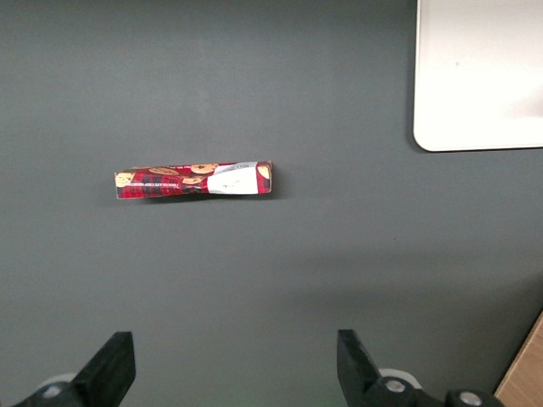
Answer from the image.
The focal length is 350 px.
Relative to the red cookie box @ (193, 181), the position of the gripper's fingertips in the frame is lower.
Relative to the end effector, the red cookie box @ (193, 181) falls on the left.
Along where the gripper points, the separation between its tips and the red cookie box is 38 cm.
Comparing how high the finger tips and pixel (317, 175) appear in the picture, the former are lower.
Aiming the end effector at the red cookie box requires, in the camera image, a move up.
